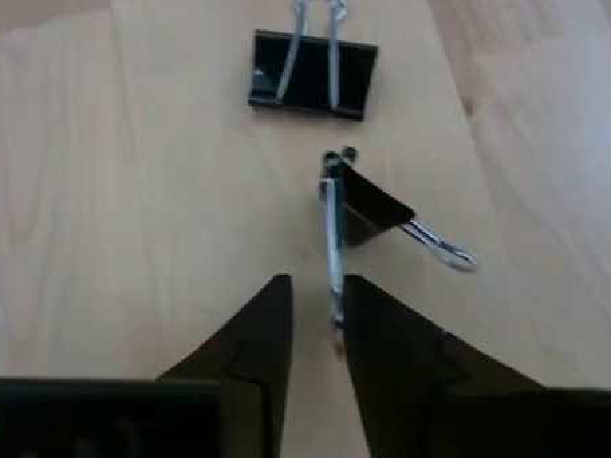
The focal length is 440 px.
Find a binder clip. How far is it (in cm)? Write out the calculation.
Location: (311, 75)
Edge pixels: (256, 34), (377, 51)
Span in pixels = sqrt((377 - 256)^2 + (51 - 34)^2) = 122 px
True span ≈ 3.3 cm
Depth = focal length * true span / span in pixels = 440 * 3.3 / 122 = 11.9 cm
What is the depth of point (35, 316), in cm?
11.7
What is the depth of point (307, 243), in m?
0.116
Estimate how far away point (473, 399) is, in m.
0.047
